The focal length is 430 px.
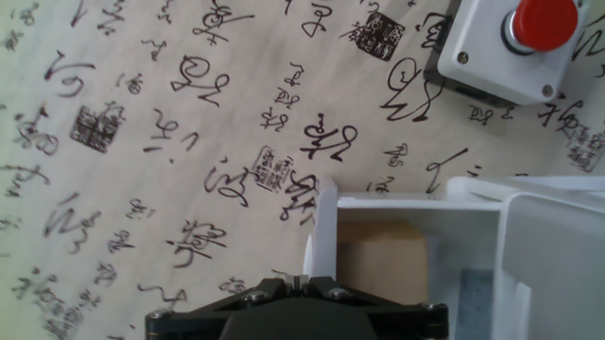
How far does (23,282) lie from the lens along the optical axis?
0.320 metres

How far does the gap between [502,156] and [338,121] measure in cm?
12.5

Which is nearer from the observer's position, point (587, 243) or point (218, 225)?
point (587, 243)

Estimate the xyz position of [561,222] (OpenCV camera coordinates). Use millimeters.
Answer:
(107, 24, 181)

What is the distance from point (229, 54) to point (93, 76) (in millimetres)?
99

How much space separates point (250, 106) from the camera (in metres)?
0.313

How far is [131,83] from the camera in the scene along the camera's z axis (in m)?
0.311

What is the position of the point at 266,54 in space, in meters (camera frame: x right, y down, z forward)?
(-0.029, -0.082, 0.311)

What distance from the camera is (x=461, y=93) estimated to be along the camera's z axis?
1.022 feet

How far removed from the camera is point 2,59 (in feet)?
1.014

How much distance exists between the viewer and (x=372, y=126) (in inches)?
12.42

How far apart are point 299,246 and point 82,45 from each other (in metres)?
0.215

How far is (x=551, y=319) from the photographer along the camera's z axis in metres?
0.181

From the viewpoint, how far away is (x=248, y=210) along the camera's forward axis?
0.320 m

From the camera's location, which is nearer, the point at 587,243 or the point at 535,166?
the point at 587,243

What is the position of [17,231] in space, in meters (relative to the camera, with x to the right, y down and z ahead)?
(-0.214, 0.049, 0.317)

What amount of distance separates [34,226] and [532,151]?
374 millimetres

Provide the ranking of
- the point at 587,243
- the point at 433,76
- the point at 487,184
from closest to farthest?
the point at 587,243 < the point at 487,184 < the point at 433,76

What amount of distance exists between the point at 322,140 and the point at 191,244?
0.411 feet

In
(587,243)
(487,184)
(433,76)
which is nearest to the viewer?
(587,243)

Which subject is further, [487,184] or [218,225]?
[218,225]

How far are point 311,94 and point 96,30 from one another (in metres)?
0.161

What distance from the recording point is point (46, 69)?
0.310 meters
